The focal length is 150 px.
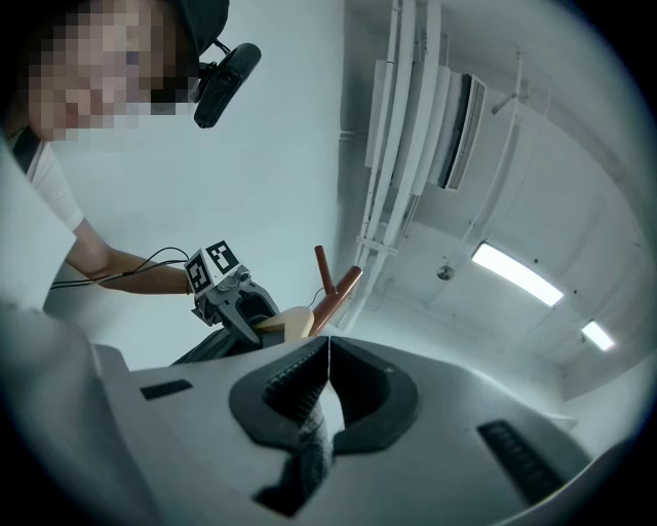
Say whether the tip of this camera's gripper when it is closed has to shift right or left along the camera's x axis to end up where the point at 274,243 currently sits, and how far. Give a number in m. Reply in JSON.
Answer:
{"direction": "left", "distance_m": 0.315}

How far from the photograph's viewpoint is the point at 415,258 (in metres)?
1.803

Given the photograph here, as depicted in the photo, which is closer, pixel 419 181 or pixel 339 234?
pixel 419 181

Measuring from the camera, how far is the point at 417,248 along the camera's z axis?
1708mm

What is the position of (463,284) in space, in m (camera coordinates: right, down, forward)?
(1.653, 0.273, 1.563)

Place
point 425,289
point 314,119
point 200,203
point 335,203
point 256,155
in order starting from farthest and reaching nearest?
1. point 425,289
2. point 335,203
3. point 314,119
4. point 256,155
5. point 200,203

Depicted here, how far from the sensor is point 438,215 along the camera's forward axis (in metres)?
1.362

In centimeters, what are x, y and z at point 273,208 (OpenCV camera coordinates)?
(-29.3, -28.4, 77.2)

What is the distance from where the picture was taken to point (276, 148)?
2.019ft

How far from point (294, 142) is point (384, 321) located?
78.04 inches

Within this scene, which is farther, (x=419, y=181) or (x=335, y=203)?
(x=335, y=203)

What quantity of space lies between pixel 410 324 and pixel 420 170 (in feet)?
5.744

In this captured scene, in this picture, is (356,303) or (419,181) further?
(356,303)

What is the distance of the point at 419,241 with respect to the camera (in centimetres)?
165.2

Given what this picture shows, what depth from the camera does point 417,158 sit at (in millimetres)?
843

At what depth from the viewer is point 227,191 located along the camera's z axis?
0.530 metres

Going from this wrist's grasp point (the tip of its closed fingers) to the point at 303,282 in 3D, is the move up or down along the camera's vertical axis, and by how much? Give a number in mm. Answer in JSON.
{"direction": "down", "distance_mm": 125}

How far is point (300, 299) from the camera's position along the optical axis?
1451 mm

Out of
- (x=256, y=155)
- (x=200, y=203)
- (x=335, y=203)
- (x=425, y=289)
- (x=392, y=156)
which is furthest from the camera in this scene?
(x=425, y=289)

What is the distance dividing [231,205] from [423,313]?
2.381 meters

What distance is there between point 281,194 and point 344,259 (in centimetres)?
136.5

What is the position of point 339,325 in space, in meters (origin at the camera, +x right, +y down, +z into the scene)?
(0.110, 0.689, 1.625)

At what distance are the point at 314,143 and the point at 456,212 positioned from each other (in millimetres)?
1424

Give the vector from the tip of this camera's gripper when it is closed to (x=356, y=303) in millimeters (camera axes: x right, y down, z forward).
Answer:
(328, 433, 1660)

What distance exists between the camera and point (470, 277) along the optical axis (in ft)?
4.812

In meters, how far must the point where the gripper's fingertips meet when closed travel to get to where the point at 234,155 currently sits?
0.698

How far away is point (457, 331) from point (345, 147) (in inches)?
101.00
